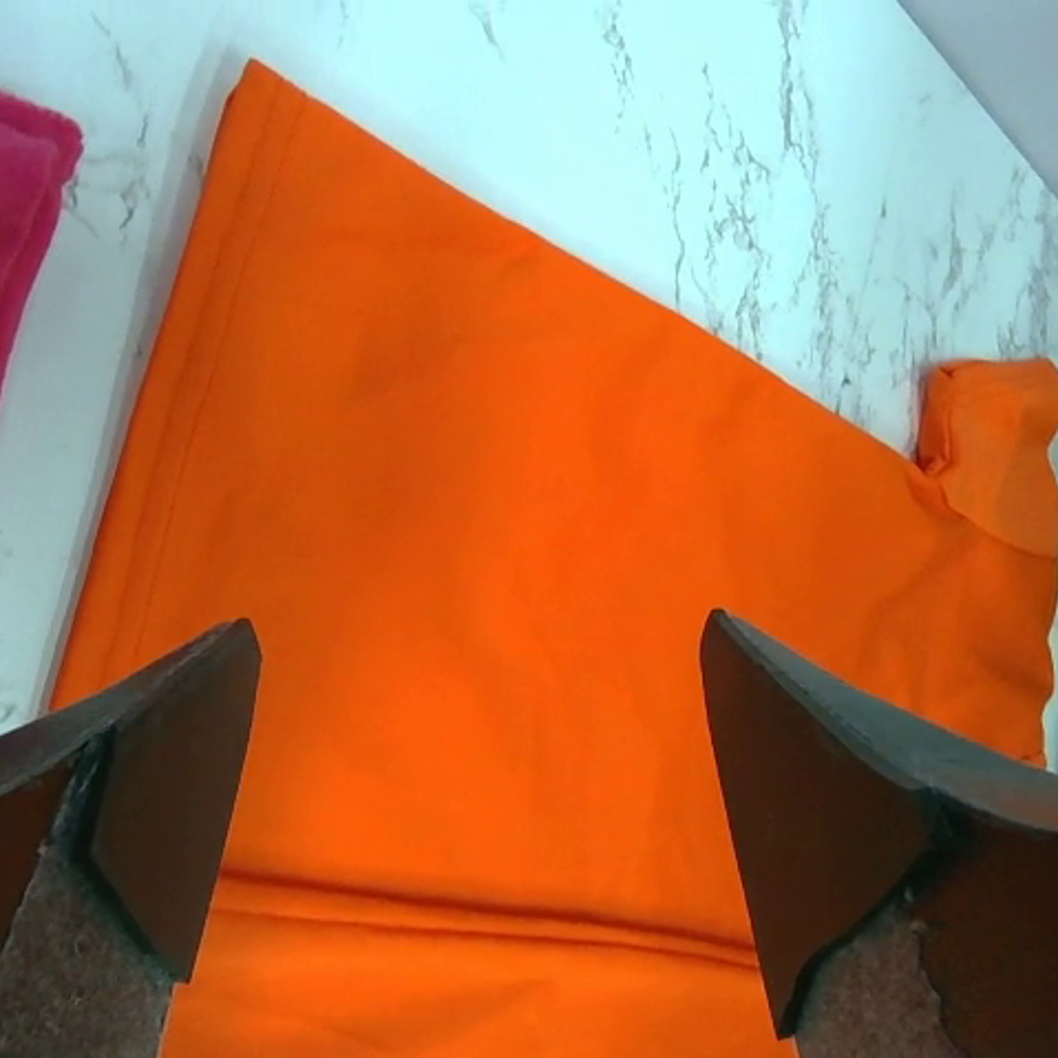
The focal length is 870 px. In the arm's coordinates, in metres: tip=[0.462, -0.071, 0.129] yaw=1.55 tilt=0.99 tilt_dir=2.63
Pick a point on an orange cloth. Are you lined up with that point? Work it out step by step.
Orange cloth: pixel (475, 480)
Going straight down, the gripper lands at: (252, 586)
Error right in the image ≈ 0.075 m
Error up in the image ≈ 0.030 m
Image right, in the arm's axes = (cos(yaw), sin(yaw)) = (cos(1.55), sin(1.55)) = (0.021, 1.000)
Image up, in the arm's axes = (-sin(yaw), cos(yaw)) = (-1.000, 0.021)
Move = error right × image right + error up × image up = 0.075 × (0.021, 1.000) + 0.030 × (-1.000, 0.021) = (-0.028, 0.076) m
New position = tip + move = (0.462, -0.071) + (-0.028, 0.076) = (0.434, 0.005) m
Distance to move = √((-0.028)² + 0.076²) = 0.081 m
Lined up (within 0.02 m)? 0.081 ≥ 0.02, so no
